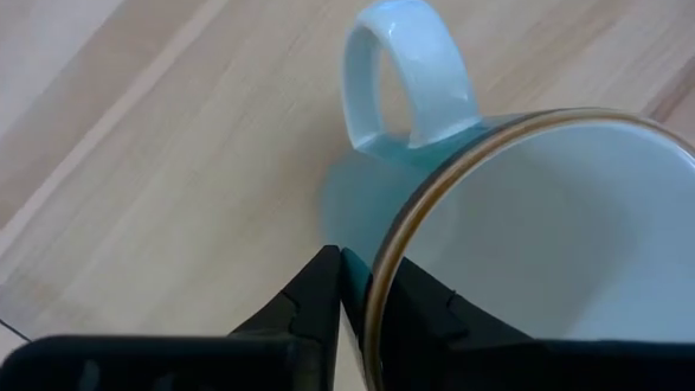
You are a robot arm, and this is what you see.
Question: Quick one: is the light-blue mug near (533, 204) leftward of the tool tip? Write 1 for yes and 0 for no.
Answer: 0

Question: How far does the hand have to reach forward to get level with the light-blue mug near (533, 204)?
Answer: Estimated 5 mm.

